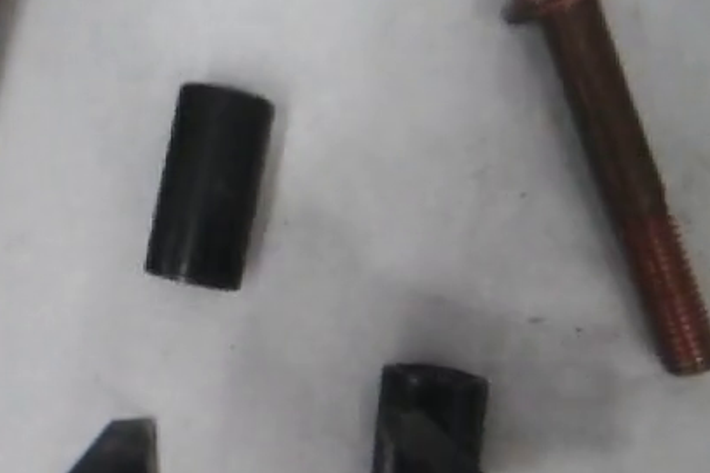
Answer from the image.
> Depth reading at the short black sleeve? (Unit: inches) Roughly is fine.
6 inches
> Tell me how far into the scene the copper-coloured bolt sits, measured from the camera. (Unit: inches) Roughly is fine.
6 inches
